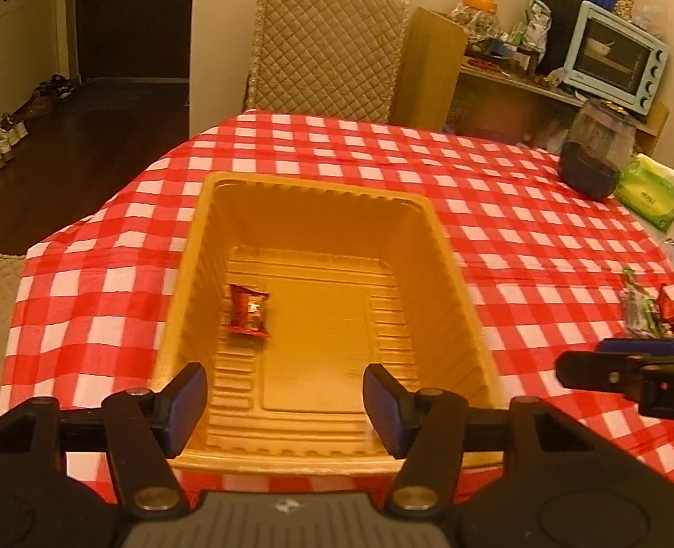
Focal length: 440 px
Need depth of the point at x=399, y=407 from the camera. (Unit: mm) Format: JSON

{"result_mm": 104}

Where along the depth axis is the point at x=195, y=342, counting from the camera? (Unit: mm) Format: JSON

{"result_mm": 278}

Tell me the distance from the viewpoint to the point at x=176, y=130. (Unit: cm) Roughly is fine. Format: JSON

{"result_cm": 223}

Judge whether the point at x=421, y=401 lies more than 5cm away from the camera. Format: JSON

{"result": true}

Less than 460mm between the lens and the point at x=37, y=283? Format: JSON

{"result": true}

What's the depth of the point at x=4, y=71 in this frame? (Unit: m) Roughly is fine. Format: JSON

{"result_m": 1.74}

